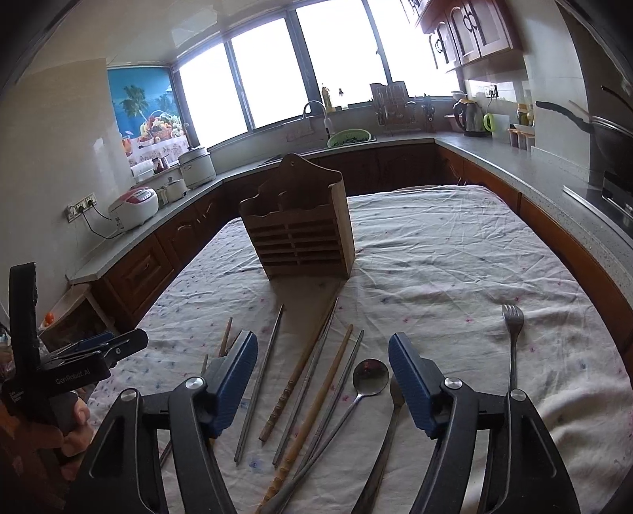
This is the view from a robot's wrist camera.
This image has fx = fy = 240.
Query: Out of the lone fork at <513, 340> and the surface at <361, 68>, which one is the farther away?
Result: the surface at <361, 68>
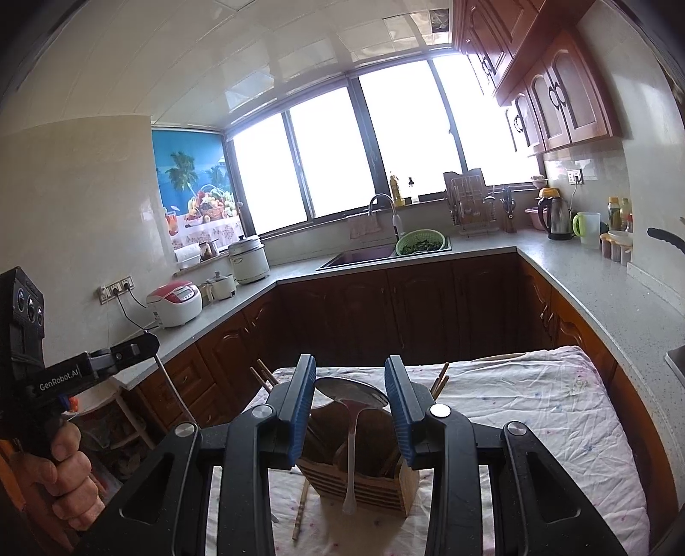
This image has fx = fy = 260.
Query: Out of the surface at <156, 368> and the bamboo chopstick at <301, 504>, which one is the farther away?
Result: the surface at <156, 368>
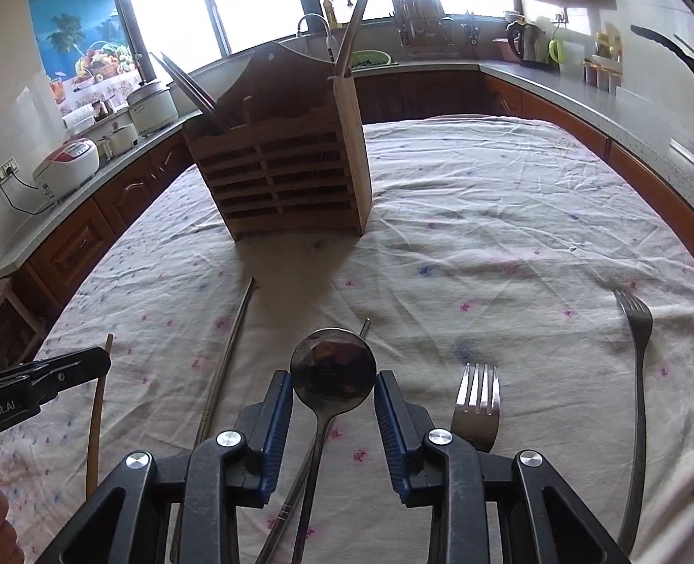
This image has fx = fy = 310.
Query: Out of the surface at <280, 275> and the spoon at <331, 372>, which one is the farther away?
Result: the surface at <280, 275>
